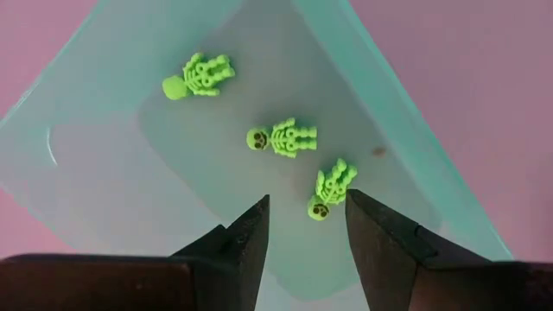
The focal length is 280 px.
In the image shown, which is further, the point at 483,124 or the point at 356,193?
the point at 483,124

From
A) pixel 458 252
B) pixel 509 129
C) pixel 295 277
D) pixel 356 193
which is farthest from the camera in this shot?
pixel 295 277

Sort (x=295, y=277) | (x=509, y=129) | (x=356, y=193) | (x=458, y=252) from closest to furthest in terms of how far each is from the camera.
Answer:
(x=458, y=252), (x=356, y=193), (x=509, y=129), (x=295, y=277)

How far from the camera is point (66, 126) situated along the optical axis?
6.44 inches

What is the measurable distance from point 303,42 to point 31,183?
19.4cm

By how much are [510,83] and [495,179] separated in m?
0.049

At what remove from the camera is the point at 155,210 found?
0.580 feet

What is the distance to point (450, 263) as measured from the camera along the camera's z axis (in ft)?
0.188

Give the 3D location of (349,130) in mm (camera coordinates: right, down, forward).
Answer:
(36, -14, 145)

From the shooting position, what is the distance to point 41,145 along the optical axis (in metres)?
0.170

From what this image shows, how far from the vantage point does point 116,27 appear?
141mm

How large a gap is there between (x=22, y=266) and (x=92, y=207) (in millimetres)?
174

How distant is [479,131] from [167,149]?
0.544 feet

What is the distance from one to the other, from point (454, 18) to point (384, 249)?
0.111 metres

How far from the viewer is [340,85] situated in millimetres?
137

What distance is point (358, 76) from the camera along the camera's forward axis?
0.135 m

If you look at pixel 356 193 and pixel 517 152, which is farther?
pixel 517 152

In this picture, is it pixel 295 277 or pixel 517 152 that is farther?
pixel 295 277

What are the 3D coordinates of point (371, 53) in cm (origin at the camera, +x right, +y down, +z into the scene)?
(4.3, -4.9, 13.1)

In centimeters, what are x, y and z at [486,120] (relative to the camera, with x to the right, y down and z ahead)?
(10.2, -1.8, 13.6)

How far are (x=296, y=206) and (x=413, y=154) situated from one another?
69 mm

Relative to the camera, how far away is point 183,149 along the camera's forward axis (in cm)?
15.9

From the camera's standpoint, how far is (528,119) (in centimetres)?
13.3
